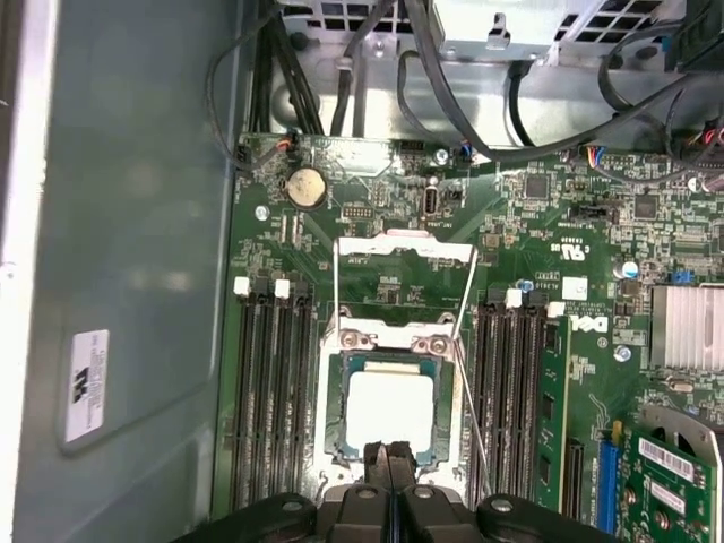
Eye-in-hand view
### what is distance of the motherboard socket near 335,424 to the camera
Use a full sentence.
The distance between the camera and the motherboard socket near 335,424 comes out to 234 mm.

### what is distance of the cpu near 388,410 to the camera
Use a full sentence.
The distance between the camera and the cpu near 388,410 comes out to 227 mm.

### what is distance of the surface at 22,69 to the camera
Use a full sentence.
The distance between the camera and the surface at 22,69 comes out to 93 mm.

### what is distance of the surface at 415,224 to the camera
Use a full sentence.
The distance between the camera and the surface at 415,224 comes out to 240 mm.

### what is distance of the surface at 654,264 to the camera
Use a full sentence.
The distance between the camera and the surface at 654,264 comes out to 235 mm.

